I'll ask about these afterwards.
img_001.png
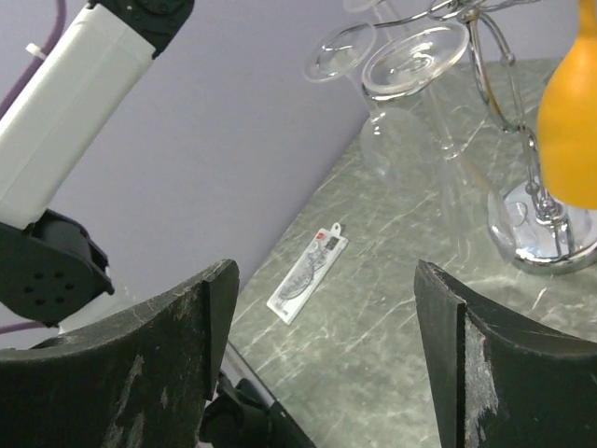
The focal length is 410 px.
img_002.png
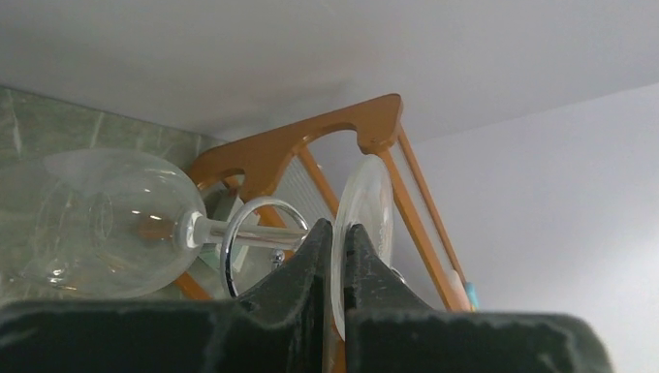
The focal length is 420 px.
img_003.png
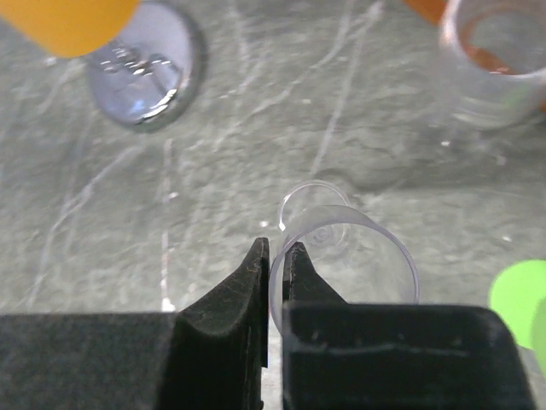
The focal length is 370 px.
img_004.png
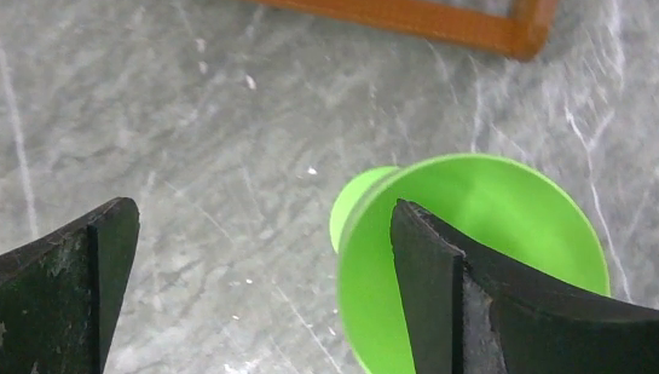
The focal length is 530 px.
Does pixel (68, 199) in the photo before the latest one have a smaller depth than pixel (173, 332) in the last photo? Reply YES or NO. NO
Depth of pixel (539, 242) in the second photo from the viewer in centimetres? 73.4 cm
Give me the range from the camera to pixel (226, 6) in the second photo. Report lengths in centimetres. 35.0 cm
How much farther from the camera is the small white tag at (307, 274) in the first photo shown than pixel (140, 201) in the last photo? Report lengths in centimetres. 39.5 cm
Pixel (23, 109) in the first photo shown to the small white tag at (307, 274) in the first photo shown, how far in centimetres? 49.1 cm
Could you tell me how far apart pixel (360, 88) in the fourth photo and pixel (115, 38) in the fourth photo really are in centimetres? 15.9 cm
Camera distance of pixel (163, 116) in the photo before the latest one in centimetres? 41.7 cm
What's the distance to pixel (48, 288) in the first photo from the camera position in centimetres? 35.2 cm
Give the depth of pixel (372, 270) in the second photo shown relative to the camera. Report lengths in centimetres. 9.6 cm
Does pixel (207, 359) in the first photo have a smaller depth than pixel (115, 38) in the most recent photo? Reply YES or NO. YES
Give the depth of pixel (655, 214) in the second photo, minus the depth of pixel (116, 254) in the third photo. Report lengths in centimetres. 21.0 cm
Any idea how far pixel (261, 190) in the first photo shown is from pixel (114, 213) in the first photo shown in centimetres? 26.3 cm
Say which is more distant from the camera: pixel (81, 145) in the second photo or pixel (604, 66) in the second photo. pixel (604, 66) in the second photo
